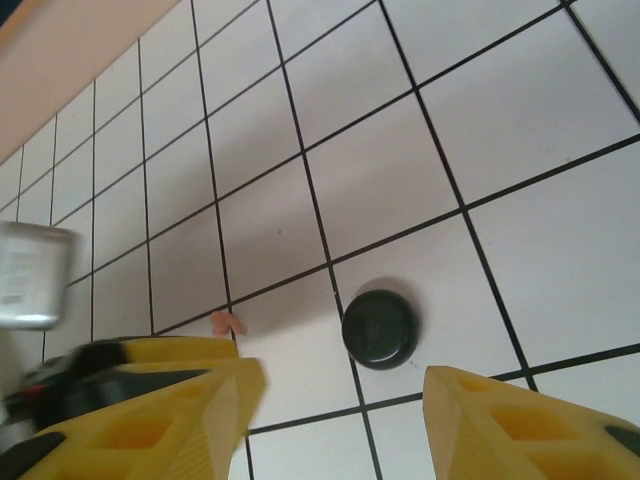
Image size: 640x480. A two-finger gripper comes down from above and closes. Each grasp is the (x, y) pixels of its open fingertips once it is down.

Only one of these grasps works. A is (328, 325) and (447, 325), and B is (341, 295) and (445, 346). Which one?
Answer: B

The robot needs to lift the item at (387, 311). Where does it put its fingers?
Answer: [[378, 387], [388, 274]]

